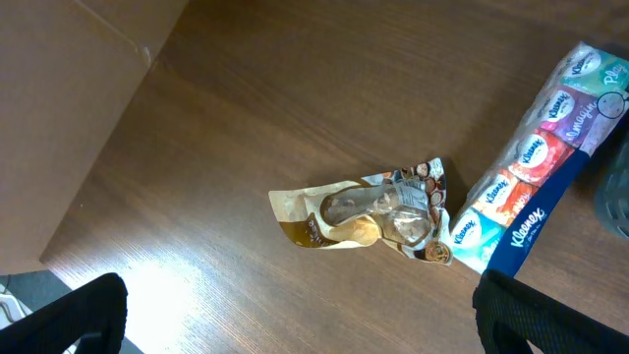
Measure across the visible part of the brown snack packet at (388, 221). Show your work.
Real size ≈ 18.0 cm
Edges: (292, 241), (445, 210)
Size in pixels = √((445 - 292)² + (241 - 210)²) = 156 px
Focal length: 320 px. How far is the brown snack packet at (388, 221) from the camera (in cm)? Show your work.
Distance = focal length × real size / size in pixels = 320 × 18.0 / 156 = 36.9 cm
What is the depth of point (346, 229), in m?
0.37
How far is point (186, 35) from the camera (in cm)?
54.7
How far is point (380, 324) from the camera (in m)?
0.39
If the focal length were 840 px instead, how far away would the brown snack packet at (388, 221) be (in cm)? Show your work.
Distance = focal length × real size / size in pixels = 840 × 18.0 / 156 = 96.9 cm
